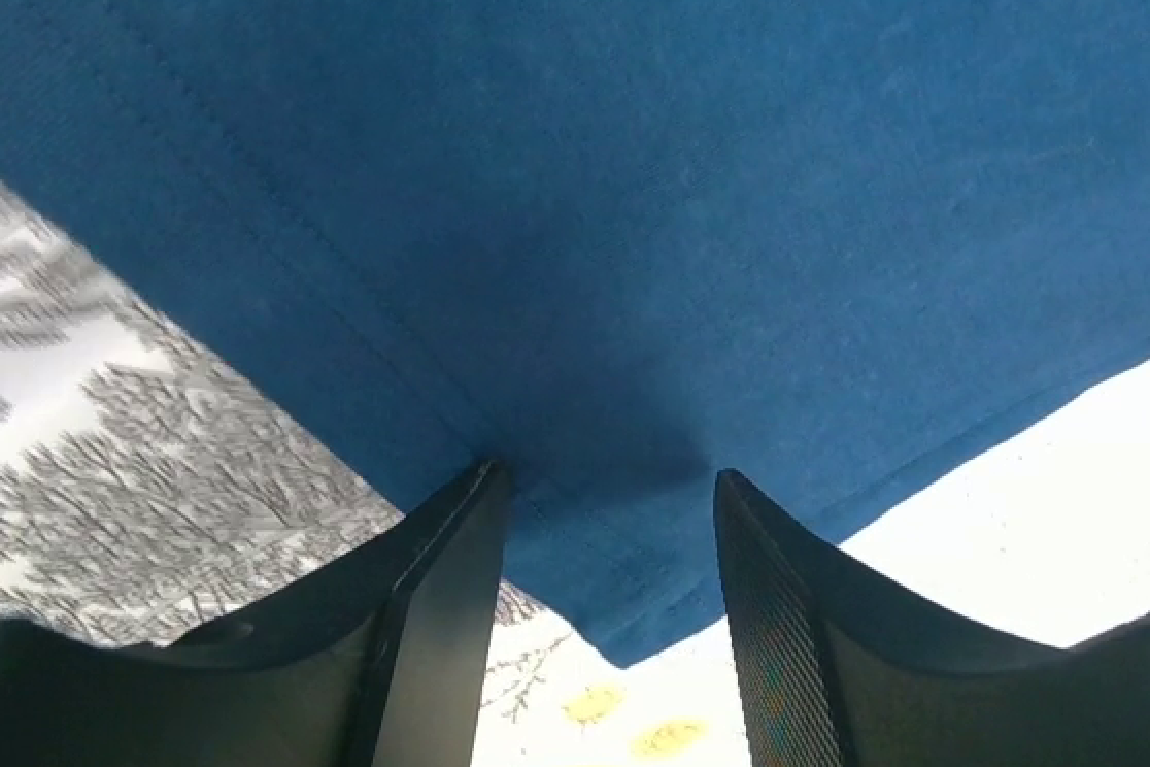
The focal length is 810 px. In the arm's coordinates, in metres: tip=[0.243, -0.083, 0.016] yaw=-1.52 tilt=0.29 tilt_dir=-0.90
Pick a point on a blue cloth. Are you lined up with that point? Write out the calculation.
Blue cloth: at (623, 190)
Going straight down, the gripper lands at: (593, 451)
Error right in the picture ≈ 0.005 m
Error up in the picture ≈ 0.055 m
Picture right, in the arm's axes = (cos(yaw), sin(yaw)) = (cos(-1.52), sin(-1.52)) = (0.051, -0.999)
Picture up, in the arm's axes = (-sin(yaw), cos(yaw)) = (0.999, 0.051)
Move = error right × picture right + error up × picture up = 0.005 × (0.051, -0.999) + 0.055 × (0.999, 0.051) = (0.055, -0.002) m
Goal = tip + move = (0.243, -0.083) + (0.055, -0.002) = (0.298, -0.085) m
Distance to move = √(0.055² + (-0.002)²) = 0.055 m
Lined up (within 0.02 m)? 0.055 ≥ 0.02, so no
